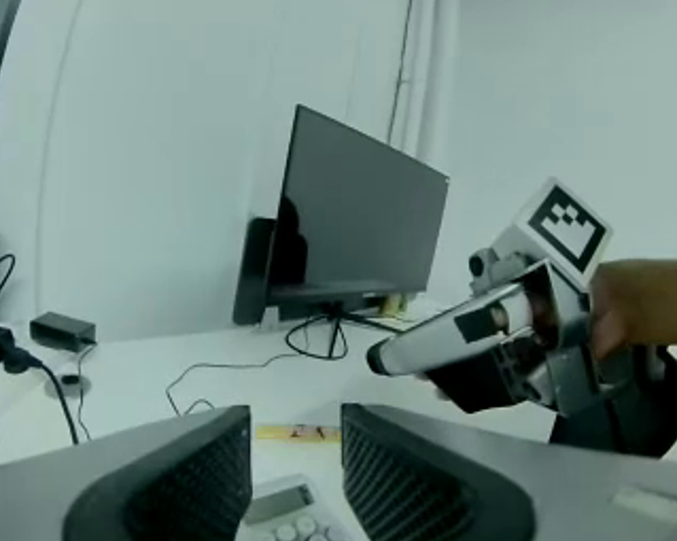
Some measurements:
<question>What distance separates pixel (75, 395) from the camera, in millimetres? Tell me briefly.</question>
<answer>In camera coordinates, pixel (75, 395) has a depth of 327 millimetres.</answer>
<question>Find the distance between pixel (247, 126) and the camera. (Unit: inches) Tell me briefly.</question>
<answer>Pixel (247, 126) appears at a camera distance of 26.6 inches.</answer>
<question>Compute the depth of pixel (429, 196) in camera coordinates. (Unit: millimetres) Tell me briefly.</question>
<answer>Pixel (429, 196) has a depth from the camera of 892 millimetres.</answer>
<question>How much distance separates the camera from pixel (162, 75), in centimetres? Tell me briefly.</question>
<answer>The range from the camera to pixel (162, 75) is 50.2 centimetres.</answer>
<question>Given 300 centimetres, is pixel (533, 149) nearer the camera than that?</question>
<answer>Yes</answer>
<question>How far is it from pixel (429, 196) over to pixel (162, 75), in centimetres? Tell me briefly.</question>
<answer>The Euclidean distance from pixel (429, 196) to pixel (162, 75) measures 72.9 centimetres.</answer>
